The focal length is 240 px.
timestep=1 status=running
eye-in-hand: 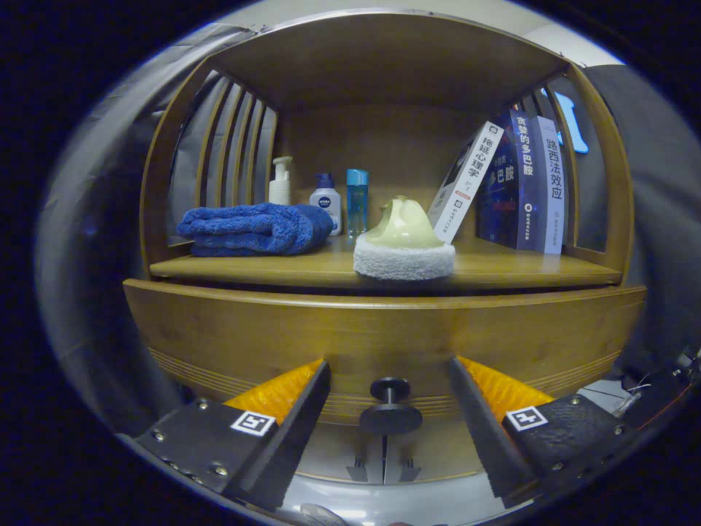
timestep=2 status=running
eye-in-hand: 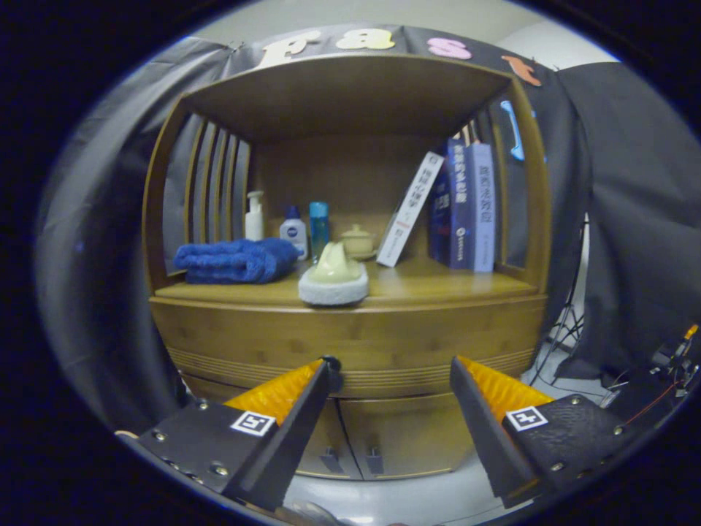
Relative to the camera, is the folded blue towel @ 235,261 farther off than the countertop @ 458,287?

yes

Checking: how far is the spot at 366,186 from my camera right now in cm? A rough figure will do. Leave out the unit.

57

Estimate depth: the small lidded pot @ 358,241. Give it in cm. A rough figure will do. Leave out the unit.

48

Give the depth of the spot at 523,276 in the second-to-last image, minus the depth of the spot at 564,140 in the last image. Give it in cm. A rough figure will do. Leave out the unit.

-35

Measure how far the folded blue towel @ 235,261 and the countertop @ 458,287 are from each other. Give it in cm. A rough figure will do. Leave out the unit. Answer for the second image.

30

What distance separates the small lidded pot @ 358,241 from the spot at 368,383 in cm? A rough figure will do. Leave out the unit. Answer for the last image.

32

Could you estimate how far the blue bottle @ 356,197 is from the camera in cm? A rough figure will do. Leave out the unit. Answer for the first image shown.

42

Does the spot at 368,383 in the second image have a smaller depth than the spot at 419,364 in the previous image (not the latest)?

no

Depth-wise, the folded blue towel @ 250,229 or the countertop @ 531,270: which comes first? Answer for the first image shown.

countertop

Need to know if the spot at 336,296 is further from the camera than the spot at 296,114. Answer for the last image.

no

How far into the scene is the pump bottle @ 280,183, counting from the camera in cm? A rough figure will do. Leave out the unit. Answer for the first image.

44

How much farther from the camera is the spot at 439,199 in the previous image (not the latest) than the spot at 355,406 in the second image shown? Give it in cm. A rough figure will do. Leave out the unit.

15

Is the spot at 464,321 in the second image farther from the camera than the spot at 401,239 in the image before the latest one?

yes

